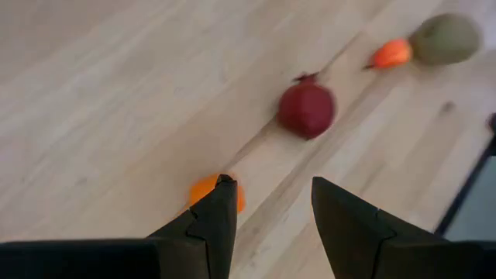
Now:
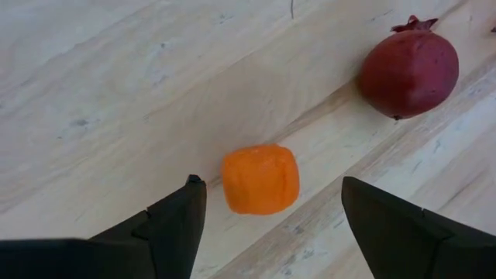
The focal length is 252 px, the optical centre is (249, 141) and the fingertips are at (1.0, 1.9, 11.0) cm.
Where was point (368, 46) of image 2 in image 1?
[282, 92]
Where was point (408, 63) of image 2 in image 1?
[302, 105]
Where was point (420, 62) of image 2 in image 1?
[308, 104]
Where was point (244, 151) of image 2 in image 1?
[204, 179]
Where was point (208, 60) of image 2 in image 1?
[170, 119]
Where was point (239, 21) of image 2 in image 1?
[188, 90]
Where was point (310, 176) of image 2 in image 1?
[256, 190]
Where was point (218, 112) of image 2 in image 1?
[184, 154]
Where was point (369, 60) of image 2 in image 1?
[281, 104]
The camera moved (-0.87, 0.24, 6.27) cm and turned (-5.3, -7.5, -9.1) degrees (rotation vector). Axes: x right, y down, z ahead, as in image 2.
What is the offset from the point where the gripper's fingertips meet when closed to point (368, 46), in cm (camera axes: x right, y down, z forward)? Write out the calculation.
In image 1: (282, 92)
Lens distortion: small
Corrected for the turn = (282, 92) rotated by (5.3, 7.5, 9.1) degrees = (327, 74)
Parallax in x = 327 - 368 = -41 px
Pixels from centre = 327 - 249 = 78 px
Depth = (focal length × move right - pixels from centre × move ahead) / parallax = (252 × (-0.87) - 78 × 6.27) / (-41) = (-219.24 - 489.06) / (-41) = -708.3 / (-41) = 17.3 cm
Right of the camera = (x - centre x) × depth / focal length = (368 - 249) × 17.3 / 252 = 8.2 cm
Down from the camera = (y - centre y) × depth / focal length = (46 - 141) × 17.3 / 252 = -6.5 cm
From the fingertips = (right, down, depth) - fingertips = (8.2, -6.5, 17.3) - (1.0, 1.9, 11.0) = (7.2, -8.4, 6.3) cm
Would closing now pinch that exact spot? no
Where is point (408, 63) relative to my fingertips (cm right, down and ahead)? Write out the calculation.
In image 1: (302, 105)
Lens distortion: small
Corrected for the turn = (302, 105) rotated by (5.3, 7.5, 9.1) degrees = (346, 91)
Parallax in x = 346 - 408 = -62 px
Pixels from centre = 346 - 249 = 97 px
Depth = (focal length × move right - pixels from centre × move ahead) / parallax = (252 × (-0.87) - 97 × 6.27) / (-62) = (-219.24 - 608.19) / (-62) = -827.43 / (-62) = 13.3 cm
Right of the camera = (x - centre x) × depth / focal length = (408 - 249) × 13.3 / 252 = 8.4 cm
Down from the camera = (y - centre y) × depth / focal length = (63 - 141) × 13.3 / 252 = -4.1 cm
From the fingertips = (right, down, depth) - fingertips = (8.4, -4.1, 13.3) - (1.0, 1.9, 11.0) = (7.4, -6.0, 2.3) cm
Would closing now pinch that exact spot? no
